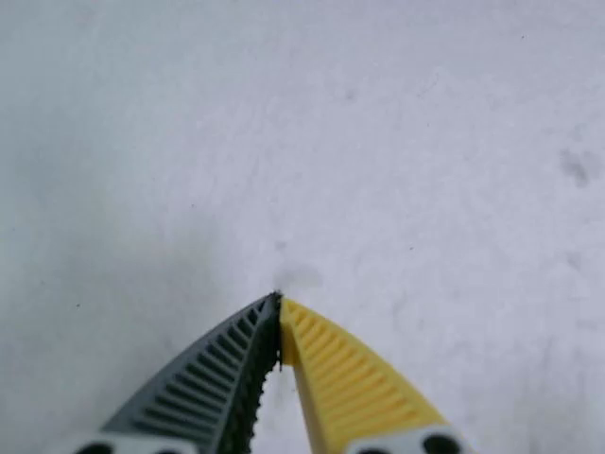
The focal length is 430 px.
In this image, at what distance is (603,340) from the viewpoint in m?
0.181

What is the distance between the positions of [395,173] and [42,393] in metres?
0.174

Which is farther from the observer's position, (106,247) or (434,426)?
(106,247)

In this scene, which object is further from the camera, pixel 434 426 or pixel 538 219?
pixel 538 219

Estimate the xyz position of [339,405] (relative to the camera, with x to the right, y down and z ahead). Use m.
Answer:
(0.008, 0.038, 0.091)

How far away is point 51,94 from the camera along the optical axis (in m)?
0.211

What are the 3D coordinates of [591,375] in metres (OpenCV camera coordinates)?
(0.119, 0.061, 0.176)

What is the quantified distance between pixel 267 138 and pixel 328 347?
0.411 ft

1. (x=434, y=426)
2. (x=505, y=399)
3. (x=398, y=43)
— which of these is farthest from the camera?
(x=398, y=43)

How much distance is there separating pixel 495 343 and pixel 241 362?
0.123 metres

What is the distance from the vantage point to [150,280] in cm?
18.1

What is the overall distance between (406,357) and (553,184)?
11.2 cm

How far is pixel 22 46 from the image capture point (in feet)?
0.726

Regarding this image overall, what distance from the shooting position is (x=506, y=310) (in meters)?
0.184

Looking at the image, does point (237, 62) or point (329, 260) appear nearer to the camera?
point (329, 260)

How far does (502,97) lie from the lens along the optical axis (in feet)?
0.733

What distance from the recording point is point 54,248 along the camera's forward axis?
0.602 ft

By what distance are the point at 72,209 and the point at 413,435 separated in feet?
0.564

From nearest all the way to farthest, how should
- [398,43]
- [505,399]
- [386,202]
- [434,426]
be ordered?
[434,426] → [505,399] → [386,202] → [398,43]

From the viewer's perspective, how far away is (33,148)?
0.656ft

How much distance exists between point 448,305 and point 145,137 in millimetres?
159

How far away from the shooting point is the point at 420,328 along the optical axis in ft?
0.587

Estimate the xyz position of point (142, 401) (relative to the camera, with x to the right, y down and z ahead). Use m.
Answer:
(-0.033, 0.036, 0.088)
